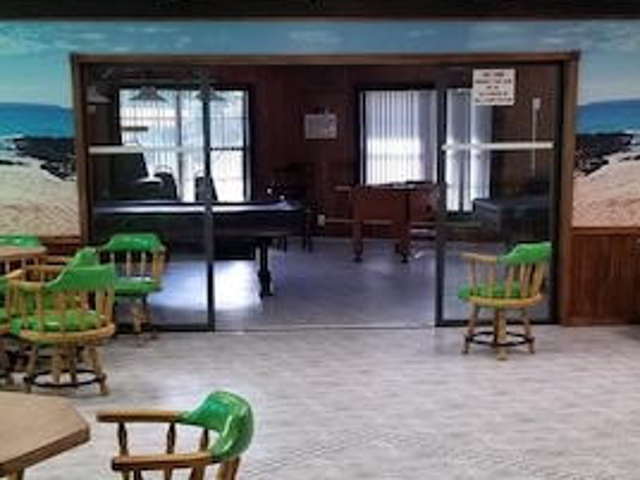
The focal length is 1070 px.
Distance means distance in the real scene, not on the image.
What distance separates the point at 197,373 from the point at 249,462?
2155 millimetres

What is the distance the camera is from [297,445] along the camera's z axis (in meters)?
5.43

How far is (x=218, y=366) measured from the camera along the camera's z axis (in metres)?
7.49

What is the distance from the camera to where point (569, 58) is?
9065 mm

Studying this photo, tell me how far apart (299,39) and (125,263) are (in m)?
2.43

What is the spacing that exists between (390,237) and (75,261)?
8339mm

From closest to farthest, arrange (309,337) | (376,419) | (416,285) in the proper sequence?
(376,419), (309,337), (416,285)

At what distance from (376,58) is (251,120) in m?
6.74

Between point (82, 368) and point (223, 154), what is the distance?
8485 millimetres

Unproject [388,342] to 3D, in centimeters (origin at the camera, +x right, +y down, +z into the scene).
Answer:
(53, 81, 837)

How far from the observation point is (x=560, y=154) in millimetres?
9211

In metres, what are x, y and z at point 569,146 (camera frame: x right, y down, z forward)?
(2.08, -0.76, 9.12)

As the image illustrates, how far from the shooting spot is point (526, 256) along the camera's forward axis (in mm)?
7589

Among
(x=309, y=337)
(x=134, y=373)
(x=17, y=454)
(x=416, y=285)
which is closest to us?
(x=17, y=454)

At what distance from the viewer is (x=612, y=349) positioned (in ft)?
26.5

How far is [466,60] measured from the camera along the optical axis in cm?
901

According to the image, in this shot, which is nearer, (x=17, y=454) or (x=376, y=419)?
(x=17, y=454)

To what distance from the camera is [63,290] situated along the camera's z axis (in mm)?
6343

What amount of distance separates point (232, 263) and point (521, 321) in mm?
5894

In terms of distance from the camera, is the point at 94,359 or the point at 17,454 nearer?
the point at 17,454

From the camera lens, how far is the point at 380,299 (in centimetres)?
1046

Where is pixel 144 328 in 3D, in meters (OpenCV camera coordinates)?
(-1.47, 0.74, 8.90)

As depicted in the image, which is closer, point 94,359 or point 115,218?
point 94,359
